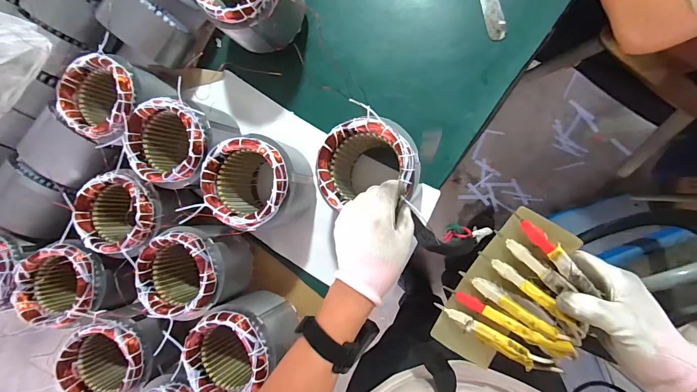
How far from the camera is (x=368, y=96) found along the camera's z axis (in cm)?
68.1

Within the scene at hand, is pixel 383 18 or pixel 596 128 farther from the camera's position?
pixel 596 128

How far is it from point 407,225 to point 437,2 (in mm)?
471

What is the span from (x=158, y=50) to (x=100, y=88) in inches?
5.49

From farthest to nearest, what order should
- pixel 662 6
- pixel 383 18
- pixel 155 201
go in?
pixel 383 18 > pixel 155 201 > pixel 662 6

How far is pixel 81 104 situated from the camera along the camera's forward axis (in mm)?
647

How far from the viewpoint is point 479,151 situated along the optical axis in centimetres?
134.7

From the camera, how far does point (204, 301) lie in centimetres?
57.5

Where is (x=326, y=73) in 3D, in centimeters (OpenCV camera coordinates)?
(-4.4, -24.5, 69.6)

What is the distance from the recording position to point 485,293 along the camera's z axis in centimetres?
36.6

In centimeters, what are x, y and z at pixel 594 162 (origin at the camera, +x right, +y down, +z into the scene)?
(94.0, -12.8, 133.3)

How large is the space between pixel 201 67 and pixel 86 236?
1.287 ft

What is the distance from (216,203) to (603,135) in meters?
1.430

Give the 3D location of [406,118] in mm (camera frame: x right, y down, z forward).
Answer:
(110, -149, 664)

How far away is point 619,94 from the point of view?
893 mm

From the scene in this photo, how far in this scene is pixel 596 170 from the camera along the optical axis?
1335 millimetres

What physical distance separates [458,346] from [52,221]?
787mm

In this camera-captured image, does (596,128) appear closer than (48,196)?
No

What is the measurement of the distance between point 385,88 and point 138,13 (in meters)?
0.456

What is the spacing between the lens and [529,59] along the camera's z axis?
1.968ft

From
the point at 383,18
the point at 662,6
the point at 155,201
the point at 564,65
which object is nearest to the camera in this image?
the point at 662,6

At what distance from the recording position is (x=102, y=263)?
0.635 meters
